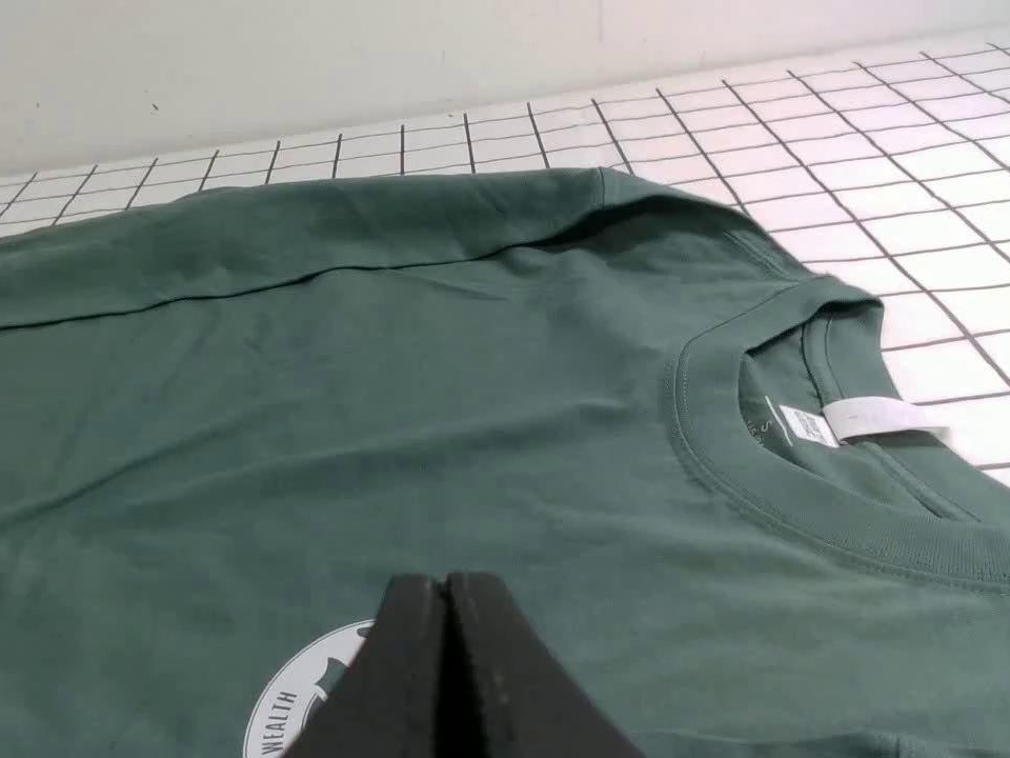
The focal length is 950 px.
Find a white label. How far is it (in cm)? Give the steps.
Pixel: (860, 417)
Edges: (827, 420), (928, 411)
Span in pixels = sqrt((928 - 827)^2 + (420 - 411)^2) = 101 px
Actual span ≈ 3.6 cm
Distance from the camera = focal length * actual span / span in pixels = 950 * 3.6 / 101 = 33.9 cm
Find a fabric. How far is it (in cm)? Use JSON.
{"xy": [112, 435], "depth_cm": 42.8}
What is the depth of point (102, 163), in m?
0.755
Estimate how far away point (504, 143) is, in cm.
69.5
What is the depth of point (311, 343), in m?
0.469
